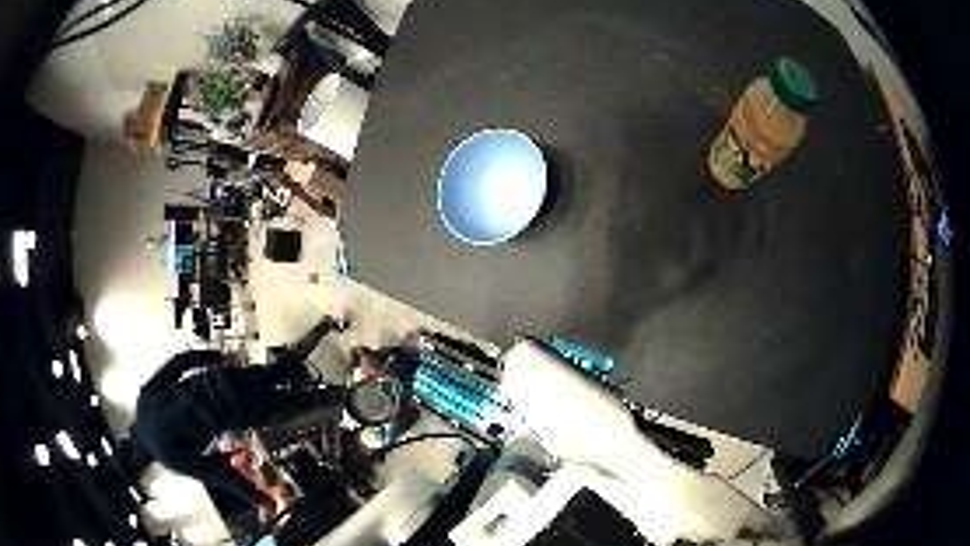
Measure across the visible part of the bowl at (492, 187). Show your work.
Real size ≈ 16.6 cm
Opposite edges: (435, 189), (548, 189)
Size in pixels = 548 − 435 = 113 px
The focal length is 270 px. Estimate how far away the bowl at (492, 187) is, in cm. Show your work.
Depth = focal length × real size ÷ size in pixels = 270 × 16.6 ÷ 113 = 39.7 cm
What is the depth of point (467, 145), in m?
0.38
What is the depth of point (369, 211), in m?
0.59
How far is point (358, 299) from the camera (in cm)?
196.6
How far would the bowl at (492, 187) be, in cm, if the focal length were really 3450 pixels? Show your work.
Depth = focal length × real size ÷ size in pixels = 3450 × 16.6 ÷ 113 = 506.8 cm
